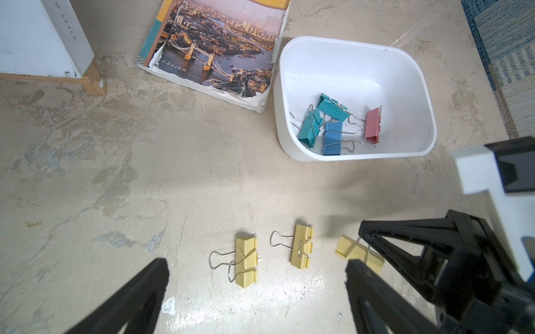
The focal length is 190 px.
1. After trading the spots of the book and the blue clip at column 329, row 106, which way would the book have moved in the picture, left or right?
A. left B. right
B
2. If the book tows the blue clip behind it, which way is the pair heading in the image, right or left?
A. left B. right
A
